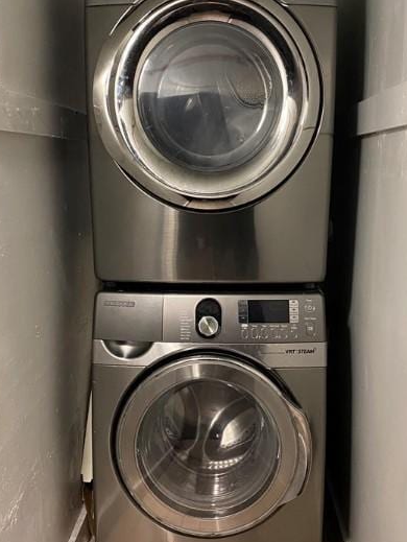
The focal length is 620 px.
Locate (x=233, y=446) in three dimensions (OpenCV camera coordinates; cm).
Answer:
(8, 49, 176)

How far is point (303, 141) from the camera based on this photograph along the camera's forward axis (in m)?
1.50

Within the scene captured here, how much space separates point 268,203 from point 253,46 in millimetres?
384

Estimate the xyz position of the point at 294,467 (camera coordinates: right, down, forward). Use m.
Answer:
(0.23, 0.50, 1.59)

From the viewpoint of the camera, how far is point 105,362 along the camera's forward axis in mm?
1600

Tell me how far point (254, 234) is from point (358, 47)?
0.64 m

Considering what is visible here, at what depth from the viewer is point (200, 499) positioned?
167 cm

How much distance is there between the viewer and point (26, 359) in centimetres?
146

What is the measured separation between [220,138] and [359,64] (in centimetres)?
48

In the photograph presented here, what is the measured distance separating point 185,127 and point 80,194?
50 centimetres

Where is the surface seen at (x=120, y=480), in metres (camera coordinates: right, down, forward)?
(-0.22, 0.55, 1.64)

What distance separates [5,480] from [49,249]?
57 centimetres

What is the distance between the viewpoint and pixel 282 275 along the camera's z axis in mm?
1588

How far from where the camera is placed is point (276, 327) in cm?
158

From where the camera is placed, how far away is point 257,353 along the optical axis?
5.16ft

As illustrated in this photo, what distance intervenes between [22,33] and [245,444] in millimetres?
1194

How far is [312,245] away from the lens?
5.14 ft

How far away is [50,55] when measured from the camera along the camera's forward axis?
162cm
